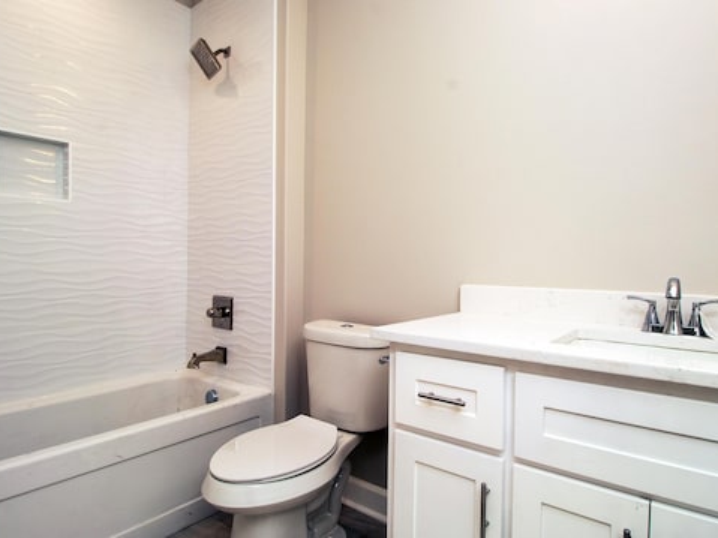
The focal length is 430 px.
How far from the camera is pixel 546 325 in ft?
4.00

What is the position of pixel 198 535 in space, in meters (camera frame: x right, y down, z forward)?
(-0.59, 0.99, 1.60)

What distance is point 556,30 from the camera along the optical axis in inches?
52.0

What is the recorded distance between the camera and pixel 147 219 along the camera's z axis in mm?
2087

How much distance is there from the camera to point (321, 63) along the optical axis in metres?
1.93

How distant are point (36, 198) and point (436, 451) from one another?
1.81 metres

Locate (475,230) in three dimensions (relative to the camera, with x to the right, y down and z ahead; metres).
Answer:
(0.41, -0.14, 1.49)

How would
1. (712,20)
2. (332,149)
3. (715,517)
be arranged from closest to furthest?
1. (715,517)
2. (712,20)
3. (332,149)

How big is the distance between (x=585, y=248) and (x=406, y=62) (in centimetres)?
96

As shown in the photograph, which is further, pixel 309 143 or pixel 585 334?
pixel 309 143

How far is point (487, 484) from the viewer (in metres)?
0.92

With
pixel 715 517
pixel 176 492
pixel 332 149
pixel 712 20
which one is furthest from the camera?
pixel 332 149

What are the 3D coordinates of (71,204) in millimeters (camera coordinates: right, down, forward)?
(-1216, -273, 1847)

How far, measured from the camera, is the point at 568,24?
1.30m

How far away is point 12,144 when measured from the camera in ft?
5.64

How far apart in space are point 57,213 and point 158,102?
71 cm

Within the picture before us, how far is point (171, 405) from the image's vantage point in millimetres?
2075

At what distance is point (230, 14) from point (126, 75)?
1.83 ft

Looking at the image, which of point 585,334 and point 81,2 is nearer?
point 585,334

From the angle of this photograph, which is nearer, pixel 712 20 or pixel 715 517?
pixel 715 517

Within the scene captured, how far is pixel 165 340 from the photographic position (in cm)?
216

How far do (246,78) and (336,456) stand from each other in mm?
1626

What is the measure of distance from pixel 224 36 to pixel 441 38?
43.3 inches
